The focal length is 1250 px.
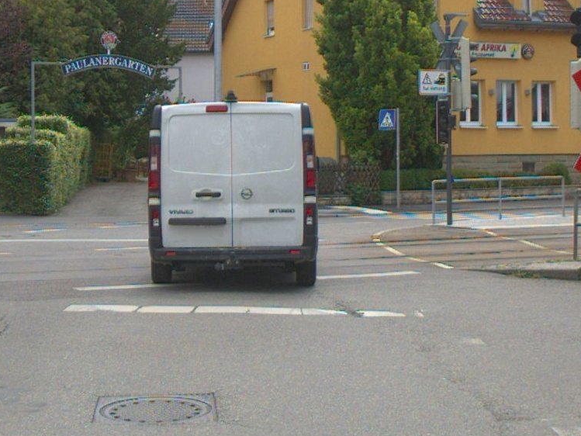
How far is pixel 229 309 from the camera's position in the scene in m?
11.7

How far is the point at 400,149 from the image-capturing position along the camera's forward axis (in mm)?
38348

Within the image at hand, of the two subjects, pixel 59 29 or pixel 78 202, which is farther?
pixel 59 29

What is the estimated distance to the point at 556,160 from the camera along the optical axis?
152 feet

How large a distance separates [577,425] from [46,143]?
28.2m

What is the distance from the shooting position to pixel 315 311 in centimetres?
1173

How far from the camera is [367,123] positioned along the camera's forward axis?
4042cm

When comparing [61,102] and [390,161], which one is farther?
[61,102]

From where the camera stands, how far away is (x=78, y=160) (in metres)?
41.3

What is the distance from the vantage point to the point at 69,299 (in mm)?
12518

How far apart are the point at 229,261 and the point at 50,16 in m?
35.1

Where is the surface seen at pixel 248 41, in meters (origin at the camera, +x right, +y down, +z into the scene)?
(-1.61, -6.47, 47.95)

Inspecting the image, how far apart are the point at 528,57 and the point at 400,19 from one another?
7.89m

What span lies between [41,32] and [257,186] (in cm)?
3449

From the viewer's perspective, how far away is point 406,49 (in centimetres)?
4188

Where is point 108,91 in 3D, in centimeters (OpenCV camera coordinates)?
(-732, -487, 5006)

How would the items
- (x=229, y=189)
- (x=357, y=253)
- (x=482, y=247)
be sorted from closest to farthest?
1. (x=229, y=189)
2. (x=357, y=253)
3. (x=482, y=247)

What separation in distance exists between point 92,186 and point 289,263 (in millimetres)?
36404

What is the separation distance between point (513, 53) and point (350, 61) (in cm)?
706

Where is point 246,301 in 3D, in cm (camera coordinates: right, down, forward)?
(-45, 79, 1259)

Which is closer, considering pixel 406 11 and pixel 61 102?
pixel 406 11

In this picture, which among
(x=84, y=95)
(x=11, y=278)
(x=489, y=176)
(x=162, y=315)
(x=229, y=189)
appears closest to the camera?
(x=162, y=315)

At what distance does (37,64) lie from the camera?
45.1 metres
